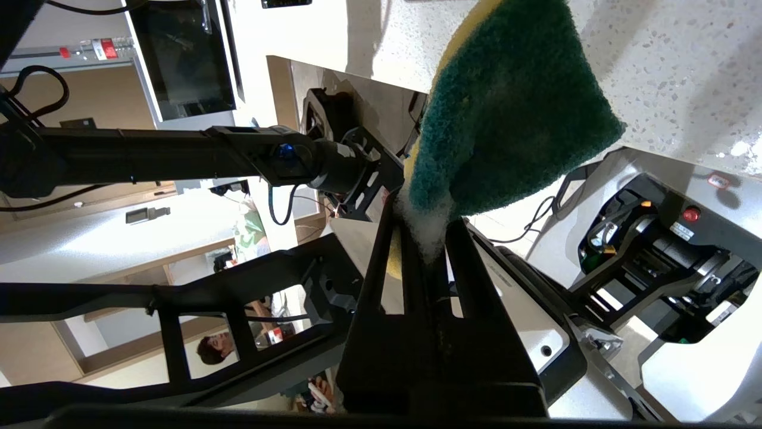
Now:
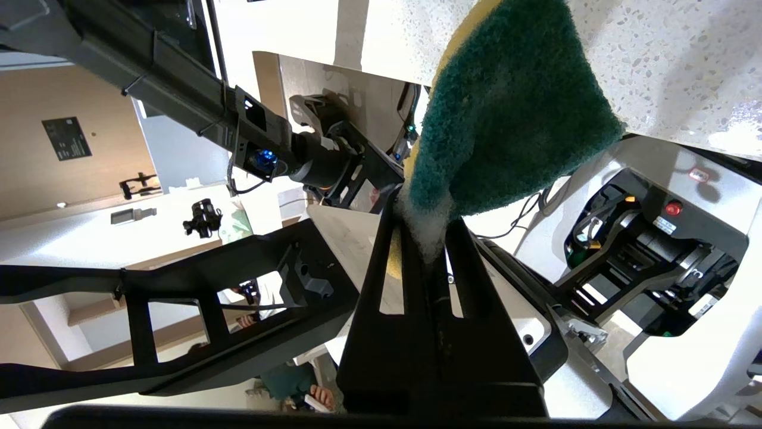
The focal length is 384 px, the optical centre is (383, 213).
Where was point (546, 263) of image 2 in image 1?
[560, 267]
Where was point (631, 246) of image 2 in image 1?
[647, 251]
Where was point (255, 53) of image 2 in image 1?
[268, 57]
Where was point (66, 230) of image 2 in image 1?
[83, 230]
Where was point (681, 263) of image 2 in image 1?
[698, 270]
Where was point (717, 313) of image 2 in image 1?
[736, 321]
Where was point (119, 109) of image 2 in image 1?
[134, 110]
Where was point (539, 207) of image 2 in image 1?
[552, 210]
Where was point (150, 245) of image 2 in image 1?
[164, 243]
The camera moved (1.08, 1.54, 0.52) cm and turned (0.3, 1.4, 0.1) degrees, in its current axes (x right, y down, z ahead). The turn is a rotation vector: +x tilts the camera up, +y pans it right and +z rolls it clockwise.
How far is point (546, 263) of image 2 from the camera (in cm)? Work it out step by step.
Same point in image 1: (560, 267)
Lens distortion: small
With the camera's turn undone = (560, 267) rotated by (-0.3, -1.4, -0.1) degrees = (549, 268)
Disparity in y = 268 - 263 = 5 px, too small to triangulate
Depth by eye ≈ 111.5 cm
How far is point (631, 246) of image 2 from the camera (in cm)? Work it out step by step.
Same point in image 1: (647, 251)
Lens distortion: small
With the camera's turn undone = (647, 251) rotated by (-0.3, -1.4, -0.1) degrees = (634, 252)
Disparity in y = 252 - 246 = 6 px, too small to triangulate
Depth by eye ≈ 89.7 cm
